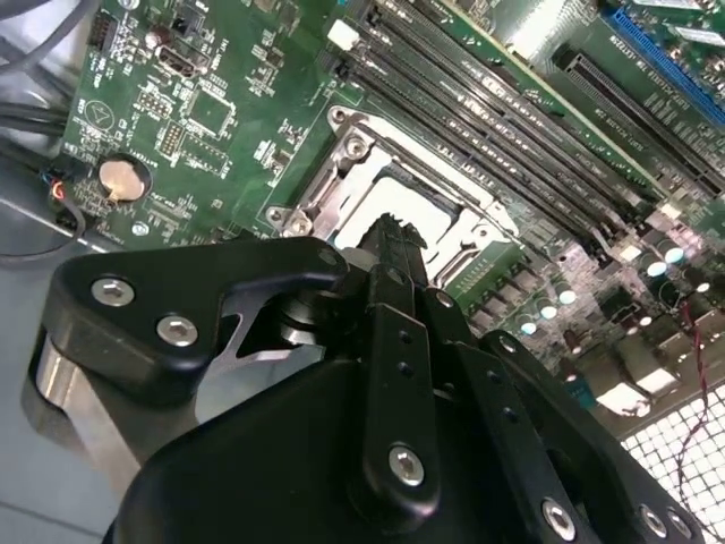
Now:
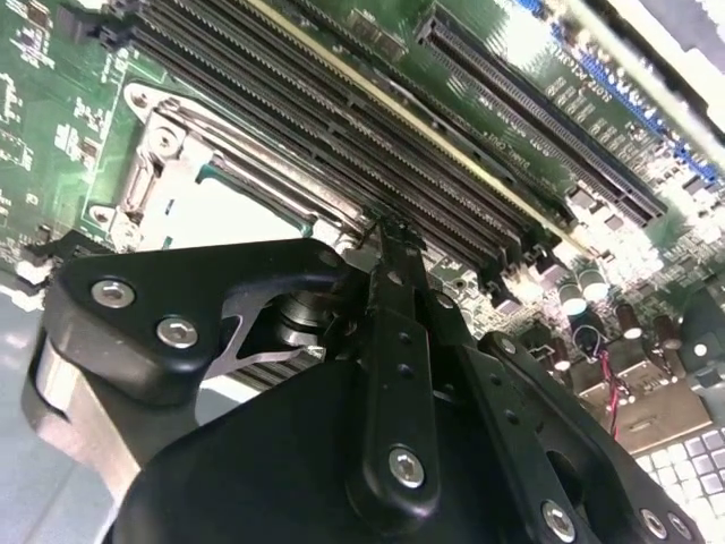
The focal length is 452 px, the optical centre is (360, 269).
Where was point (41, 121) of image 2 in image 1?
[248, 138]
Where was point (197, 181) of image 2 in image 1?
[374, 180]
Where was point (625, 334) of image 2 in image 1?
[698, 289]
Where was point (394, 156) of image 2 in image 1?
[530, 154]
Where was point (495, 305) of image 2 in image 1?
[601, 269]
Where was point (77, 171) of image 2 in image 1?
[265, 178]
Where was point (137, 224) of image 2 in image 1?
[311, 220]
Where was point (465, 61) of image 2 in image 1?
[597, 83]
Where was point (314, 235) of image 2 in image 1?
[459, 220]
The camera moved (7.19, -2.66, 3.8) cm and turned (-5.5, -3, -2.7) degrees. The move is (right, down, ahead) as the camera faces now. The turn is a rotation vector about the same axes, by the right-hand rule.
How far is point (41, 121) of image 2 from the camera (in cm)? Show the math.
In image 1: (248, 138)
Lens distortion: small
Without the rotation = (248, 138) rotated by (5.5, 3, 2.7) degrees = (277, 87)
Parallax in x = 277 - 41 = 236 px
Pixels from centre = 277 - 360 = -83 px
Depth = (focal length * move right - pixels from centre * move ahead) / parallax = (452 * 7.19 - (-83) * 3.8) / 236 = (3249.88 - (-315.4)) / 236 = 3565.28 / 236 = 15.1 cm
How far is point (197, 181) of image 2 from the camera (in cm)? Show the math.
In image 1: (374, 180)
Lens distortion: small
Without the rotation = (374, 180) rotated by (5.5, 3, 2.7) degrees = (404, 135)
Parallax in x = 404 - 197 = 207 px
Pixels from centre = 404 - 360 = 44 px
Depth = (focal length * move right - pixels from centre * move ahead) / parallax = (452 * 7.19 - 44 * 3.8) / 207 = (3249.88 - 167.2) / 207 = 3082.68 / 207 = 14.9 cm
